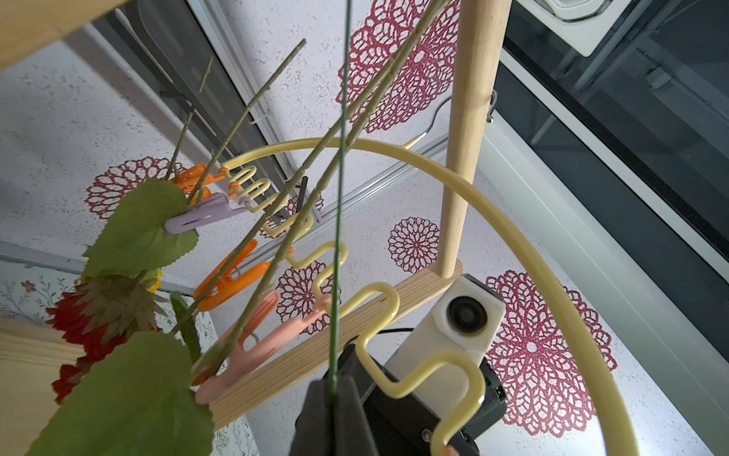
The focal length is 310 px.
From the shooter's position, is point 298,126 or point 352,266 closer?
point 298,126

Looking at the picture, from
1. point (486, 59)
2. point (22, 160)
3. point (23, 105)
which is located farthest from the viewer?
point (22, 160)

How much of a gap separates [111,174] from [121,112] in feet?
0.384

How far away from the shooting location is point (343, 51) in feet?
1.645

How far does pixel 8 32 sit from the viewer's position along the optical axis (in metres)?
0.080

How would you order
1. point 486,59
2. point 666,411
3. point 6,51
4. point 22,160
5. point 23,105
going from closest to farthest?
1. point 6,51
2. point 486,59
3. point 23,105
4. point 22,160
5. point 666,411

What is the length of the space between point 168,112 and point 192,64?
0.138m

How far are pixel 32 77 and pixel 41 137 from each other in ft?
0.269

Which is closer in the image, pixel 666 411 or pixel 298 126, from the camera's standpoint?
pixel 298 126

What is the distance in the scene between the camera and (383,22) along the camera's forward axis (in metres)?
0.499

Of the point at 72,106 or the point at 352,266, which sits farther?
the point at 352,266

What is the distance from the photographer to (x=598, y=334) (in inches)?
33.69

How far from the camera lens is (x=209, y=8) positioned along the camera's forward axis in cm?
31.2

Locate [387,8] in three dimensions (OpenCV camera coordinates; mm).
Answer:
(33, -323, 479)

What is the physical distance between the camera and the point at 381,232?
0.973 meters

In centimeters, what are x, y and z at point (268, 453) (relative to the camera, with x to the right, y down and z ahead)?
(-24.8, 54.0, 77.3)

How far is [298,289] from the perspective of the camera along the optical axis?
3.061 feet

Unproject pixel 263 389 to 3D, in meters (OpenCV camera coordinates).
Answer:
(-0.172, 0.254, 0.506)

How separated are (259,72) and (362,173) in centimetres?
51.0

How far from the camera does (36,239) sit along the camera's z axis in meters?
0.448

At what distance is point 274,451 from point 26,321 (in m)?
0.619

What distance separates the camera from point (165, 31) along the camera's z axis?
269 millimetres

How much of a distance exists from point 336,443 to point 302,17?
47.4 cm
